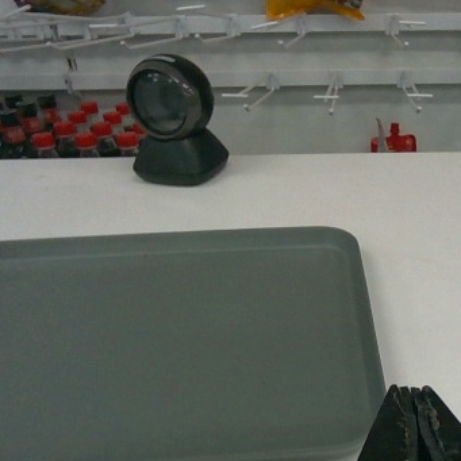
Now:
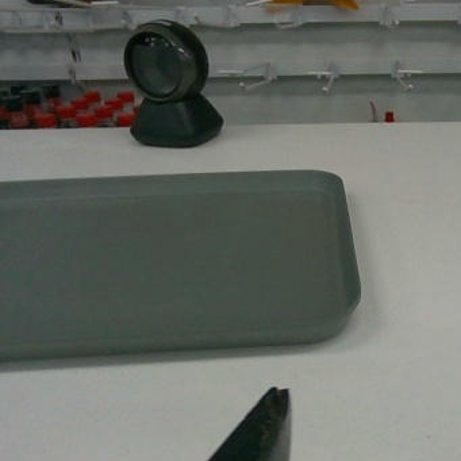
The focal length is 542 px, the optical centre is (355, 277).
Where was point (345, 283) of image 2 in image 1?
[367, 376]
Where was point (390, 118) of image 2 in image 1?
[395, 131]
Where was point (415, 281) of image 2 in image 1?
[438, 371]
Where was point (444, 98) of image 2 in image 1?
[450, 107]
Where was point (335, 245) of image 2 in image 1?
[354, 323]
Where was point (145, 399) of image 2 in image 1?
out of view
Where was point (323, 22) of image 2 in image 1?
[327, 31]
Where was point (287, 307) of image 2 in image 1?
[308, 406]
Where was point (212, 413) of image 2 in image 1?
out of view
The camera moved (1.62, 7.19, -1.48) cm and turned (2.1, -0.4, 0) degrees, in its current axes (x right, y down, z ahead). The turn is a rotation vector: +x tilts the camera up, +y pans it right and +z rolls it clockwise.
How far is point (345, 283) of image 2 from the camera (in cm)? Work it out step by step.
In image 1: (367, 376)
Lens distortion: small
With the camera's turn undone = (367, 376) rotated by (-2.1, 0.4, 0) degrees = (371, 397)
Disparity in y = 397 - 283 = 114 px
Pixels from centre = 397 - 277 = 120 px
Depth = (focal length · move down - pixels from centre · move ahead) / disparity = (542 · 7.19 - 120 · (-1.48)) / 114 = (3896.98 - (-177.6)) / 114 = 4074.58 / 114 = 35.7 cm
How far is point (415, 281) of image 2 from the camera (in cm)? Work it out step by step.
In image 1: (438, 371)
Lens distortion: small
With the camera's turn undone = (438, 371) rotated by (-2.1, 0.4, 0) degrees = (442, 392)
Disparity in y = 392 - 281 = 111 px
Pixels from centre = 392 - 277 = 115 px
Depth = (focal length · move down - pixels from centre · move ahead) / disparity = (542 · 7.19 - 115 · (-1.48)) / 111 = (3896.98 - (-170.2)) / 111 = 4067.18 / 111 = 36.6 cm
